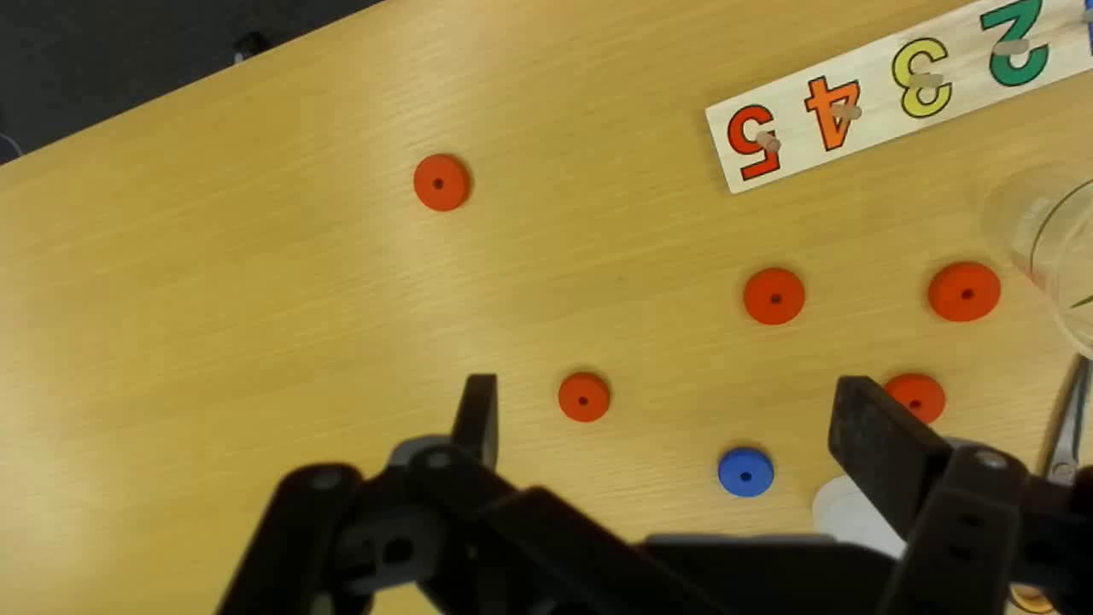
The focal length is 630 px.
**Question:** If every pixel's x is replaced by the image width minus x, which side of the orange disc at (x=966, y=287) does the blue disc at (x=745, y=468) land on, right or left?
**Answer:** right

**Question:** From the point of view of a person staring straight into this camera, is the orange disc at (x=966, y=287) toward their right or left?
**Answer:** left

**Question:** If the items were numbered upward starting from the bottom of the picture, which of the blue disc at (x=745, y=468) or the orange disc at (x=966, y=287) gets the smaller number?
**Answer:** the blue disc

